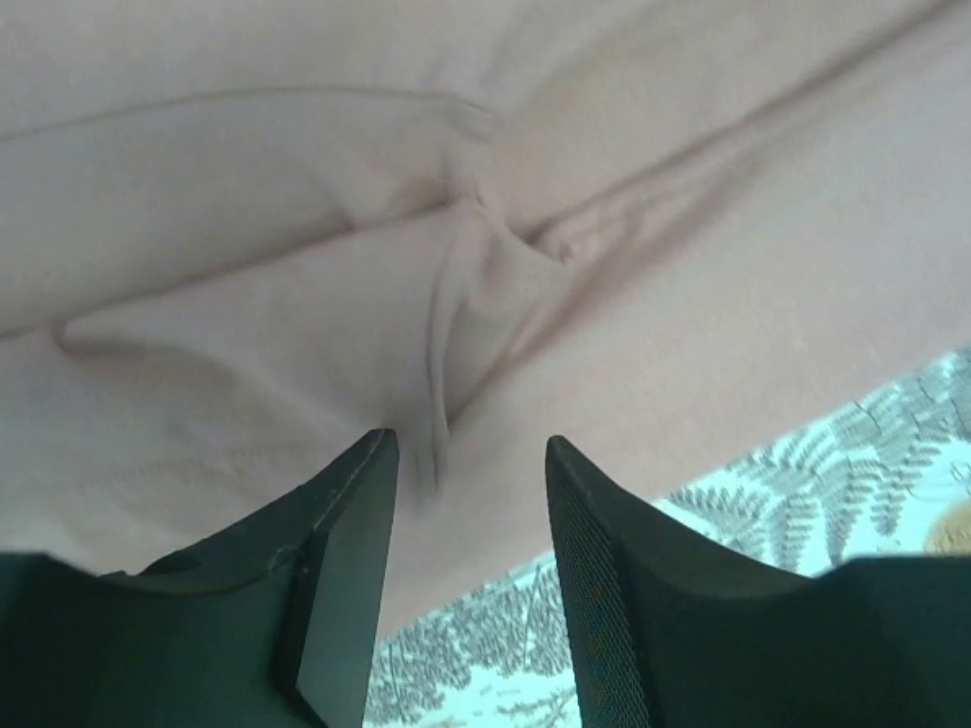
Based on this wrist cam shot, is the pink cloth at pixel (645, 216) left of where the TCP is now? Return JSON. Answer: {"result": false}
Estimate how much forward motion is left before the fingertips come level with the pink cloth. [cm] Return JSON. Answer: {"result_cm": 5.6}
